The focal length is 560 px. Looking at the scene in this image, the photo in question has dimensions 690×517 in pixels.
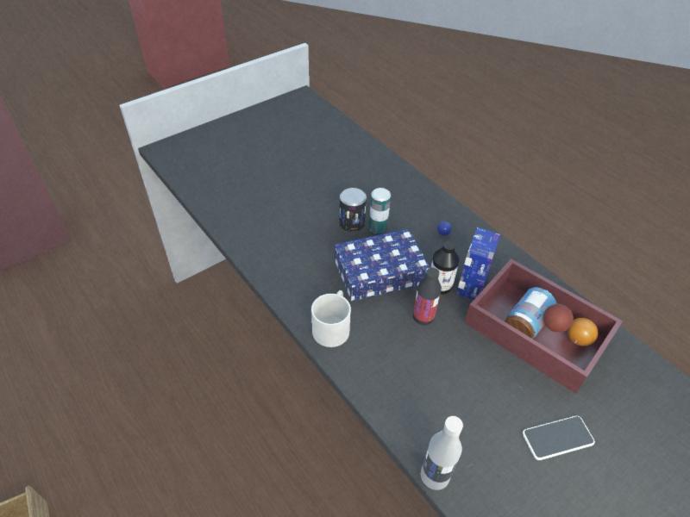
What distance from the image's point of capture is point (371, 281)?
4.623 feet

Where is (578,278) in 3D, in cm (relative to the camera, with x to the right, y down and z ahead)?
(101.1, 8.8, 243.3)

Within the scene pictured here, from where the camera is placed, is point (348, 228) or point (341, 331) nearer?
point (341, 331)

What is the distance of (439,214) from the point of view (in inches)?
65.80

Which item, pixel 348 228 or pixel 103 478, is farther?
pixel 103 478

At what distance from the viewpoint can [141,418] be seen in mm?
1955

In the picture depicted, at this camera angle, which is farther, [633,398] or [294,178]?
[294,178]

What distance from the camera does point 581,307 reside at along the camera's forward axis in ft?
4.51

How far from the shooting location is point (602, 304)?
2340 millimetres

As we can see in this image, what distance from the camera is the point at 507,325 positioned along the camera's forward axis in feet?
4.31

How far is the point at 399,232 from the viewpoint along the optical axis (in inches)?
60.14

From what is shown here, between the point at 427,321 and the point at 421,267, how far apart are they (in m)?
0.14

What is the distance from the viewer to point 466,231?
1627mm

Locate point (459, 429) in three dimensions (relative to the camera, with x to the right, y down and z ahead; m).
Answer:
(0.198, 0.296, 0.972)

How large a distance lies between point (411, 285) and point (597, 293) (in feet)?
4.18

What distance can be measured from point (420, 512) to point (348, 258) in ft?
2.91

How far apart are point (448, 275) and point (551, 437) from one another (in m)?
0.44
